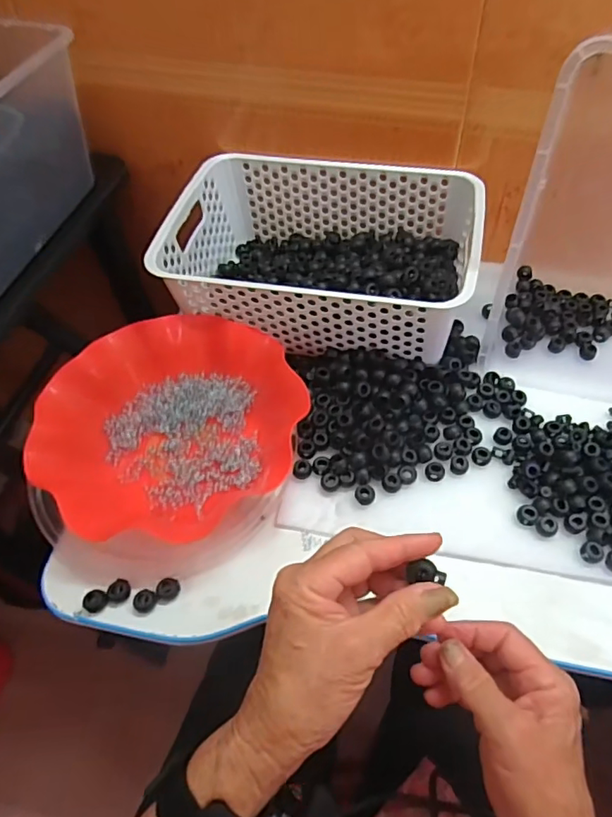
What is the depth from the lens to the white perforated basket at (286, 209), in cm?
56.7
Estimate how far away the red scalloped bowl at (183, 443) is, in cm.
48.3
